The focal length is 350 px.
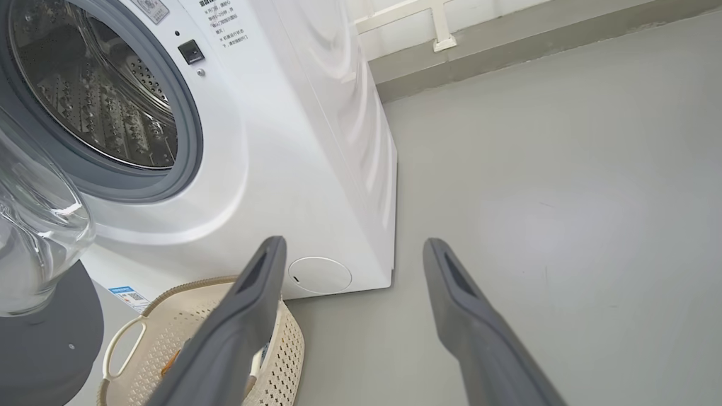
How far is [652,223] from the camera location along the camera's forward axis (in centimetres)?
53.3

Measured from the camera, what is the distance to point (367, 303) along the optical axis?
605mm

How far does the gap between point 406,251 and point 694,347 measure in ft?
1.303

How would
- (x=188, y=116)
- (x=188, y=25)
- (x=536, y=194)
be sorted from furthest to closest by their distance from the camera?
1. (x=536, y=194)
2. (x=188, y=116)
3. (x=188, y=25)

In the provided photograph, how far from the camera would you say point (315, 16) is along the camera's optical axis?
1.499ft

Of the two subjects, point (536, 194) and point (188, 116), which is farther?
point (536, 194)

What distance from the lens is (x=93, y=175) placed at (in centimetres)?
50.4

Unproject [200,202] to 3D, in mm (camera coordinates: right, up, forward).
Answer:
(-239, 0, 510)

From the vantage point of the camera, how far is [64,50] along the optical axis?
1.800 feet

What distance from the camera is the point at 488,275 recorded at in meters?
0.564

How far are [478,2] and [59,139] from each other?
1198 mm

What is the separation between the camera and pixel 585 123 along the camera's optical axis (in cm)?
74.5

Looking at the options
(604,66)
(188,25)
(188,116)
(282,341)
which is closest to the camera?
(188,25)

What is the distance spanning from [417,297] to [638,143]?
0.501 m

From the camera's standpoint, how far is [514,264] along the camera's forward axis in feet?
1.852

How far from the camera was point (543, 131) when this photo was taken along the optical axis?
2.538ft

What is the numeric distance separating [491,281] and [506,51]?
761mm

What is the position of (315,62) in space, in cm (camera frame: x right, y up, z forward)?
(-5.7, 17.7, 43.0)

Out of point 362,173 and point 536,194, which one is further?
point 536,194

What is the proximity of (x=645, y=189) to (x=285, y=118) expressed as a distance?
58.5cm

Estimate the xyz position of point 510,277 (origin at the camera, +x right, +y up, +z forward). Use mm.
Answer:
(228, -114, 550)

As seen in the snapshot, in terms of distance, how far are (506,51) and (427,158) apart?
1.488 ft

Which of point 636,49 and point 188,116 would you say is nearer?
point 188,116
